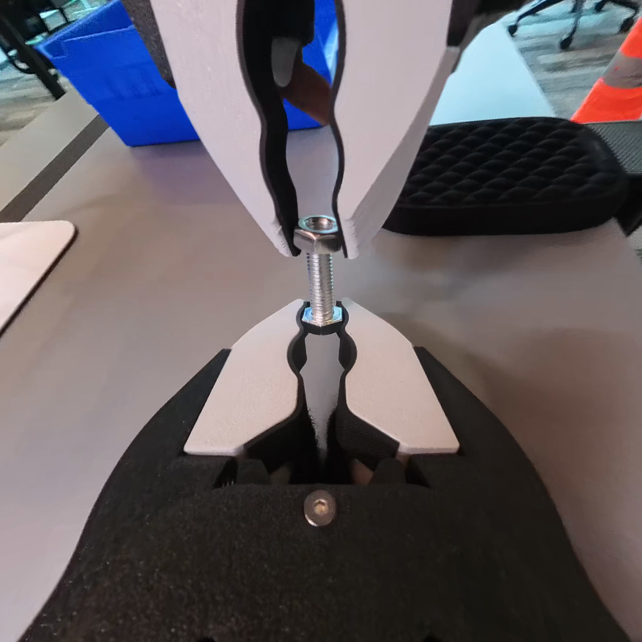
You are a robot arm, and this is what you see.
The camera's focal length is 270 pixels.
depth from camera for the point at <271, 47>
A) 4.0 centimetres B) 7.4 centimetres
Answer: B
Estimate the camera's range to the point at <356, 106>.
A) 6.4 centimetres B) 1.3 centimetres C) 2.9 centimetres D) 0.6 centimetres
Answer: A
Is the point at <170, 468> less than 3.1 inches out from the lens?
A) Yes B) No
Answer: A
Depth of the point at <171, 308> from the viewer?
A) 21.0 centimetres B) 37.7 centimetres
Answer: A
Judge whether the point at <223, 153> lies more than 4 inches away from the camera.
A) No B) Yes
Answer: A
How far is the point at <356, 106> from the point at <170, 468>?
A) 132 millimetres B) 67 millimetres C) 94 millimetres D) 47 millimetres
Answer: C
